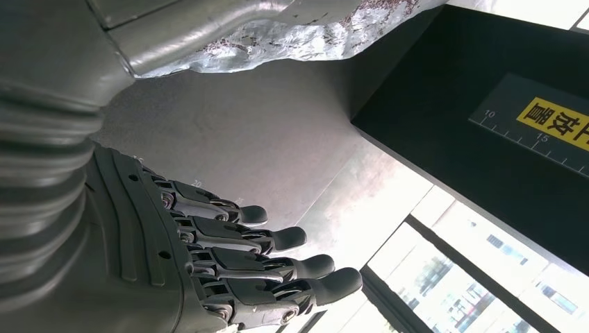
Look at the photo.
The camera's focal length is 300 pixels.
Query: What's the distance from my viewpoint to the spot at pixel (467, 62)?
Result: It's roughly 17.6 cm from the lens.
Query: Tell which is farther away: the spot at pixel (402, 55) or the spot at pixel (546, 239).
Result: The farther one is the spot at pixel (402, 55).
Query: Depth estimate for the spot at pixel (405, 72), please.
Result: 19.2 cm from the camera.
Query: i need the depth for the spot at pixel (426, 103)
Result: The camera is 18.0 cm from the spot at pixel (426, 103).
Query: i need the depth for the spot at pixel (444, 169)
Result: Around 16.5 cm.
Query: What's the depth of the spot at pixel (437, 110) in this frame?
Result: The depth is 17.6 cm.
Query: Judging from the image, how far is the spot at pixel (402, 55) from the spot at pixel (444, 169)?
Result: approx 8.1 cm
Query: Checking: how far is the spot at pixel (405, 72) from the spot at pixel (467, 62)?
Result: Around 3.5 cm.
